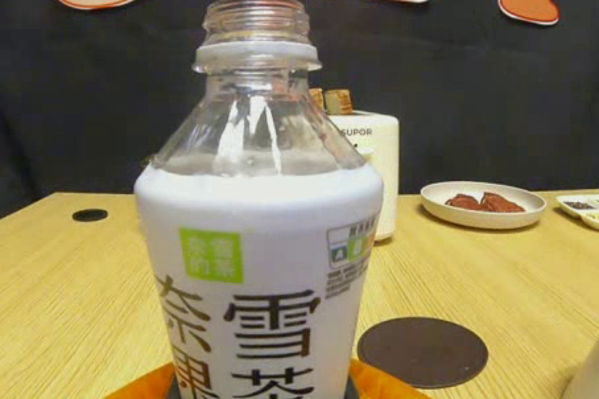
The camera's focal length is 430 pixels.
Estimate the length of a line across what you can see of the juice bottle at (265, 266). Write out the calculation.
Real size ≈ 4.8 cm
Edge pixels: (157, 288), (372, 245)
Size in pixels = √((372 - 157)² + (288 - 245)²) = 219 px
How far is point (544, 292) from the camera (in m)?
0.302
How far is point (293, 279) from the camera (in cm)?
8.2
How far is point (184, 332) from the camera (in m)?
0.093
